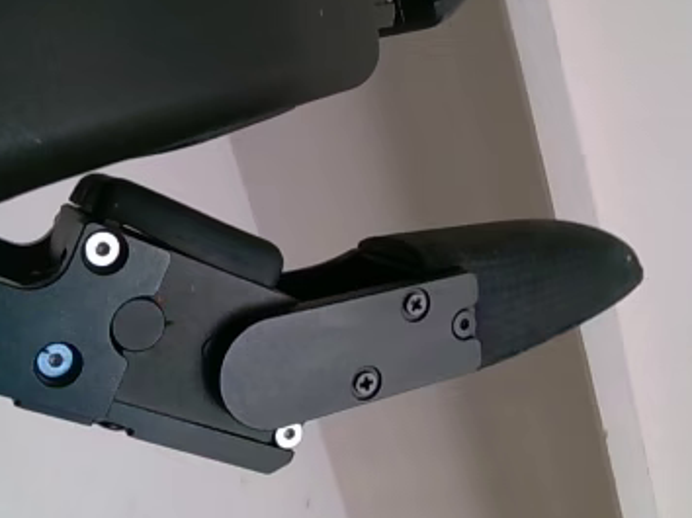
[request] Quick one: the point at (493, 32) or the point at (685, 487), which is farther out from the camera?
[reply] the point at (685, 487)
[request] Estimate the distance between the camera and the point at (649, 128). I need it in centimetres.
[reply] 41.7 cm
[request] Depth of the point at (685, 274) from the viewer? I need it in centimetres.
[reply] 44.1 cm
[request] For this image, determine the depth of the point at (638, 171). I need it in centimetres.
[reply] 42.5 cm
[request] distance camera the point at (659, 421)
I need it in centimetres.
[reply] 47.6 cm
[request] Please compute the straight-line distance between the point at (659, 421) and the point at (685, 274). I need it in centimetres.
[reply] 9.6 cm
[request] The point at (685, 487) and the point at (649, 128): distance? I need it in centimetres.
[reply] 23.1 cm
